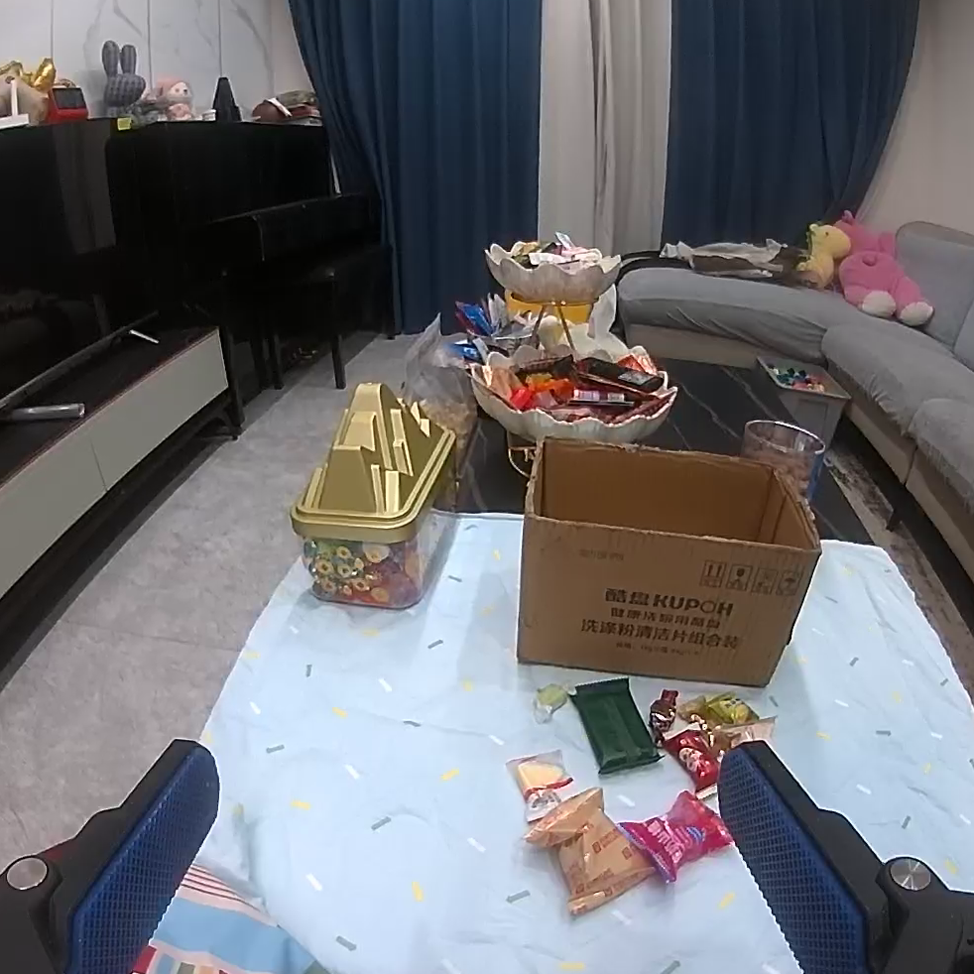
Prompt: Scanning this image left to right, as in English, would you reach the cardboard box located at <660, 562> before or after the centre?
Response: after

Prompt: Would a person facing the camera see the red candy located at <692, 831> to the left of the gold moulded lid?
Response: yes

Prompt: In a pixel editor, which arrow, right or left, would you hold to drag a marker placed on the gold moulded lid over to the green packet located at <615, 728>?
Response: right

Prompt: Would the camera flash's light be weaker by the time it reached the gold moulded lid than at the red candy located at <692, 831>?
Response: yes

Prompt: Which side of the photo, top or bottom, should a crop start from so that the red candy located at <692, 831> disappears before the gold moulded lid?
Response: bottom

